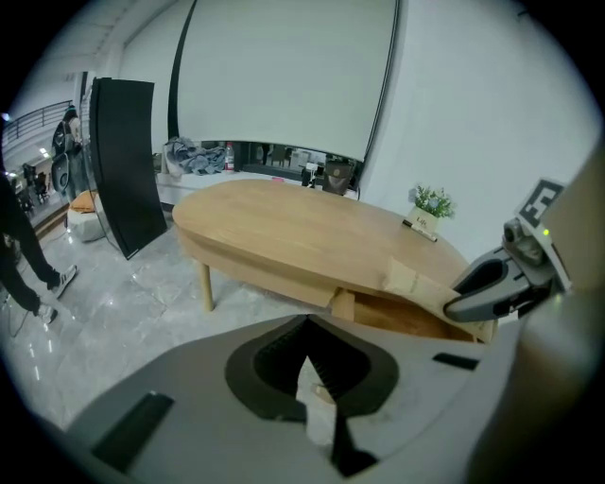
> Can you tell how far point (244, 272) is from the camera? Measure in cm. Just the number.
30.0
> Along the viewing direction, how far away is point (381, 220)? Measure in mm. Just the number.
453
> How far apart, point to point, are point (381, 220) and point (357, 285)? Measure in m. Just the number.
0.341
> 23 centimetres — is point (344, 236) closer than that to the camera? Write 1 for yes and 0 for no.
0
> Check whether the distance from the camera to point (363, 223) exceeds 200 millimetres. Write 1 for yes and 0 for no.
1
